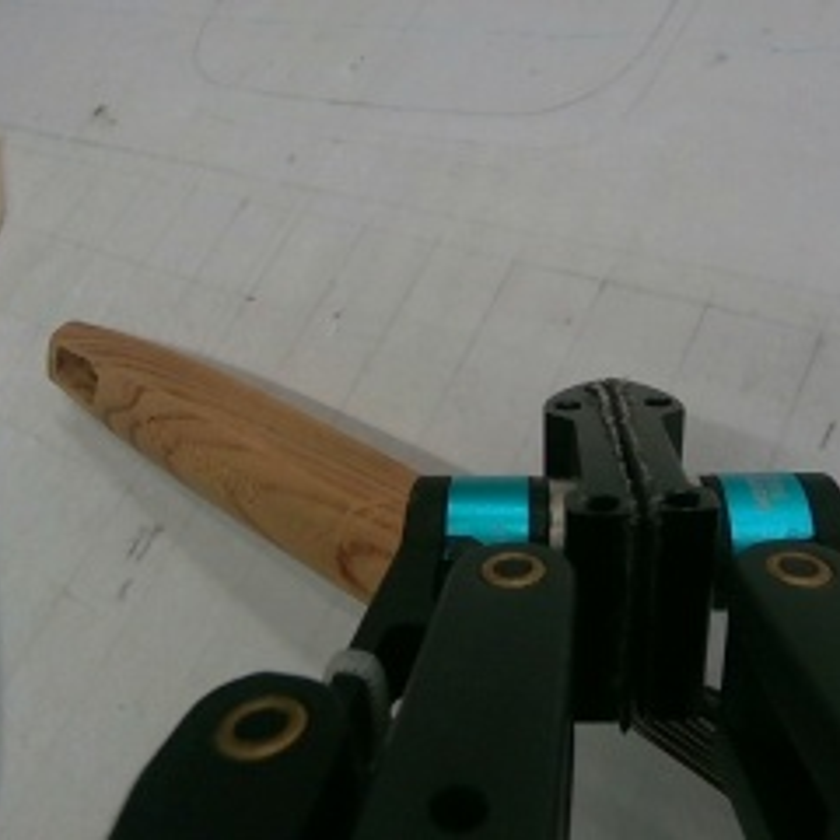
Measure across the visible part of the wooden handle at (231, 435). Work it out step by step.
True span ≈ 2.2 cm
Endpoints: (196, 489), (262, 390)
Span in pixels = sqrt((262 - 196)^2 + (489 - 390)^2) = 119 px
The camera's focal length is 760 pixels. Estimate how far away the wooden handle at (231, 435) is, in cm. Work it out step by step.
Depth = focal length * true span / span in pixels = 760 * 2.2 / 119 = 14.1 cm
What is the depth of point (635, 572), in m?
0.078
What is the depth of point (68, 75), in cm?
23.8
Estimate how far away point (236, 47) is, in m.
0.213
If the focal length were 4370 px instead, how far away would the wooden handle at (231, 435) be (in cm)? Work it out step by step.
Depth = focal length * true span / span in pixels = 4370 * 2.2 / 119 = 80.8 cm
